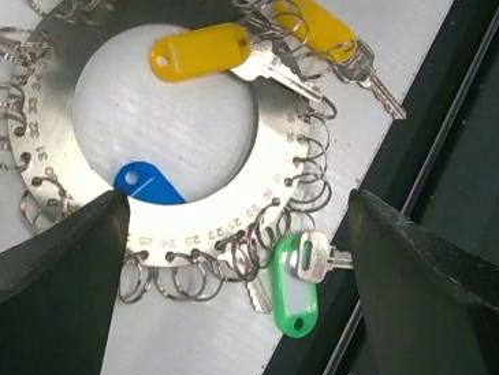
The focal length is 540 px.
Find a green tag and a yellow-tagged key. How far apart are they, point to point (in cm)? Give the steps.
Green tag: pixel (295, 297), depth ~ 25.4 cm
Yellow-tagged key: pixel (216, 48), depth ~ 25.4 cm
Offset in the image plane ~ 12.3 cm
Depth offset = 25.4 - 25.4 = 0.0 cm
Distance = sqrt(offset in the image plane**2 + depth offset**2) = sqrt(12.3**2 + 0.0**2) = 12.3 cm
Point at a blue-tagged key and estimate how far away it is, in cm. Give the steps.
Location: (140, 178)
Edge pixels: (120, 170), (184, 202)
Span in pixels = sqrt((184 - 120)**2 + (202 - 170)**2) = 72 px
Actual span ~ 3.2 cm
Distance from the camera = focal length * actual span / span in pixels = 540 * 3.2 / 72 = 24.0 cm
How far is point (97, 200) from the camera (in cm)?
13.5
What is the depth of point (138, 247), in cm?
23.5
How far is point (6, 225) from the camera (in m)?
0.224
